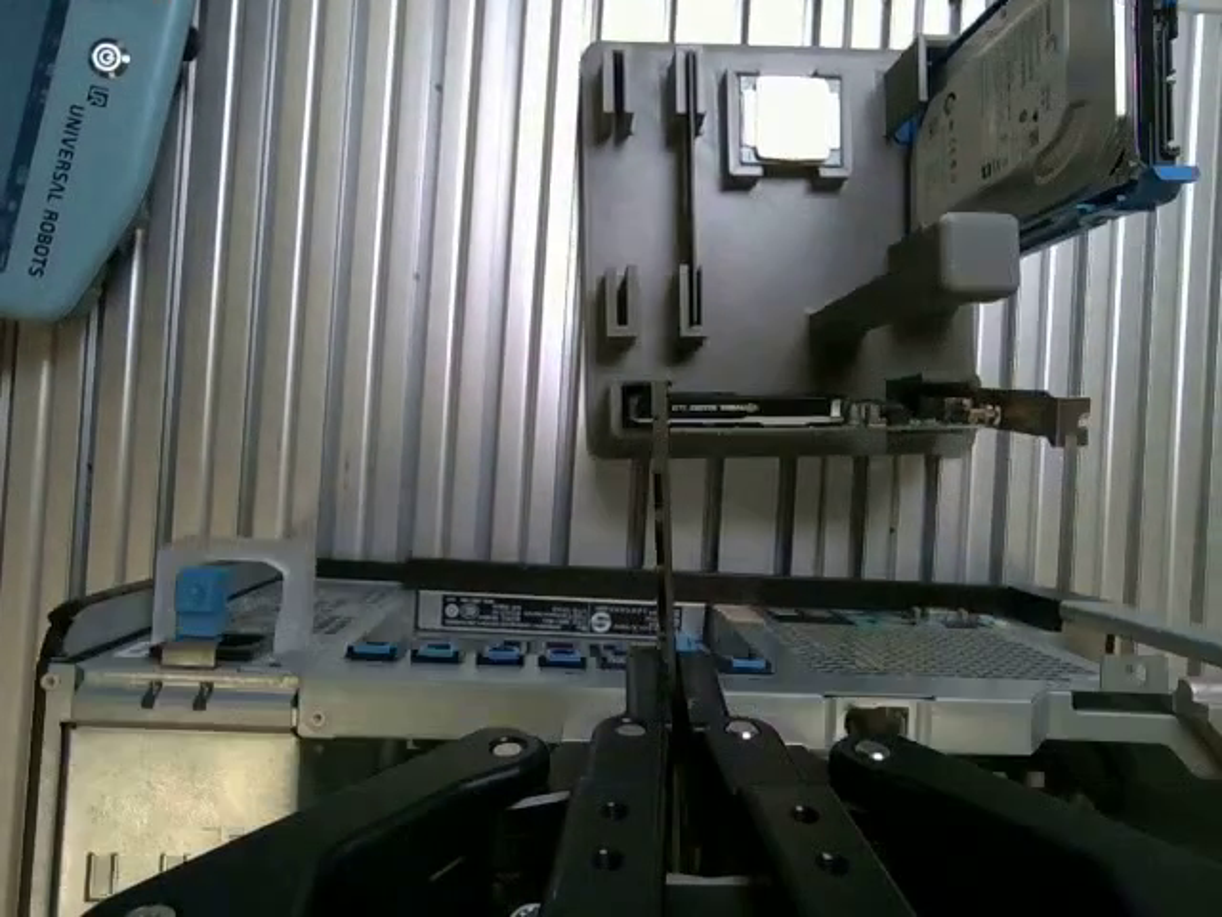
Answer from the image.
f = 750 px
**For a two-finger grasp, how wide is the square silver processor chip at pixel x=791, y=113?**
Looks like 0.052 m.

